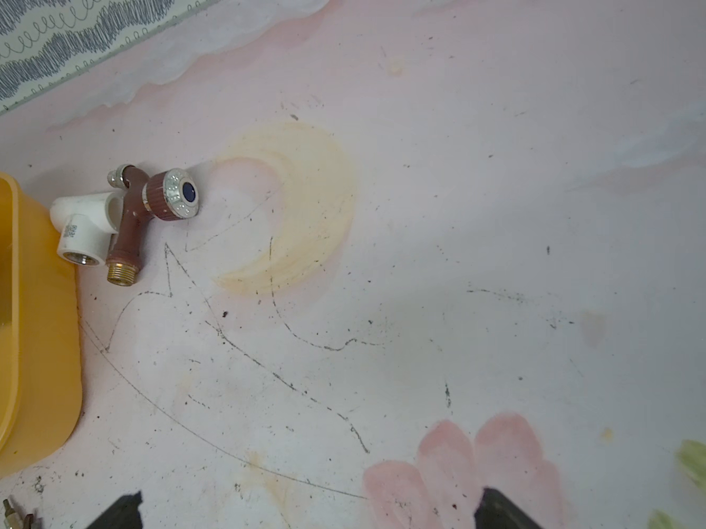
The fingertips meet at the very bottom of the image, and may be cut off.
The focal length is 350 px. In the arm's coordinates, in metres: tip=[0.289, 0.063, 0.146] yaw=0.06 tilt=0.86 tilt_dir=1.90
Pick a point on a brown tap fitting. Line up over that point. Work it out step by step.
Brown tap fitting: at (160, 196)
Going straight down, the gripper lands at: (371, 477)
Offset right in the image ≈ -0.153 m
Offset up in the image ≈ 0.192 m
Image right, in the arm's axes = (cos(yaw), sin(yaw)) = (cos(0.06), sin(0.06)) = (0.998, 0.060)
Image up, in the arm's axes = (-sin(yaw), cos(yaw)) = (-0.060, 0.998)
Move = offset right · image right + offset up · image up = -0.153 · (0.998, 0.060) + 0.192 · (-0.060, 0.998) = (-0.164, 0.182) m
New position = tip + move = (0.289, 0.063) + (-0.164, 0.182) = (0.125, 0.245) m
Distance to move = √((-0.164)² + 0.182²) = 0.245 m
Lined up before the move (within 0.02 m)? 0.245 ≥ 0.02, so no
